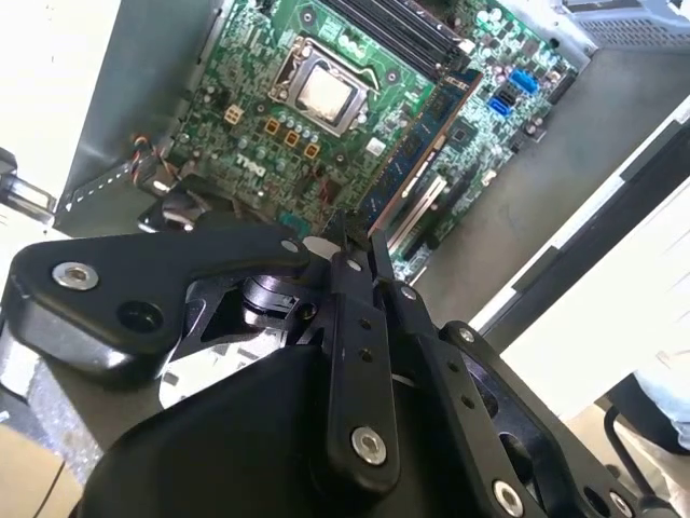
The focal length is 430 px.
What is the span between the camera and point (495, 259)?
310 millimetres

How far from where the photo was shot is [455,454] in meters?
0.069

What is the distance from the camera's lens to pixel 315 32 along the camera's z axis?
0.315 metres

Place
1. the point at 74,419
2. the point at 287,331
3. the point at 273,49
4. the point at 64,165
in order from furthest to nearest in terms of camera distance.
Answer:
the point at 273,49 → the point at 64,165 → the point at 287,331 → the point at 74,419

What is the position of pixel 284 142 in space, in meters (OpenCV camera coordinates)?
(-0.050, -0.096, 0.354)

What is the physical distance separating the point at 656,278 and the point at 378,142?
1.044 feet

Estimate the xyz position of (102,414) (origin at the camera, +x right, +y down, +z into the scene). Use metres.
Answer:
(-0.035, 0.023, 0.062)

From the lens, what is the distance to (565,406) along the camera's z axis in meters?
0.514

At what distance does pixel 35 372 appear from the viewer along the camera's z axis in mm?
66

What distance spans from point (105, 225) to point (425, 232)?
0.252m

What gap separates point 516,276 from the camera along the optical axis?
0.239 meters

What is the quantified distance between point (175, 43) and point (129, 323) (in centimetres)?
25.8

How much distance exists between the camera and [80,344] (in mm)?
63

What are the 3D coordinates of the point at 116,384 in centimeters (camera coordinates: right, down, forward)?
(-3.5, 2.0, 6.6)

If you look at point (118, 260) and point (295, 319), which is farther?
point (295, 319)

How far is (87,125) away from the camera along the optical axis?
0.708 feet

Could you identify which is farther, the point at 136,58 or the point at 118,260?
the point at 136,58

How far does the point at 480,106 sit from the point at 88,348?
1.109 ft

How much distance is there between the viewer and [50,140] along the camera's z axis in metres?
0.215

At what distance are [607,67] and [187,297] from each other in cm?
33.8

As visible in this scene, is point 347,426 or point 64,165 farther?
point 64,165

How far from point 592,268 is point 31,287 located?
0.243 meters

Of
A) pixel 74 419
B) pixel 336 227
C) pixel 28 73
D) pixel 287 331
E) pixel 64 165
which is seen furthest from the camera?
pixel 64 165
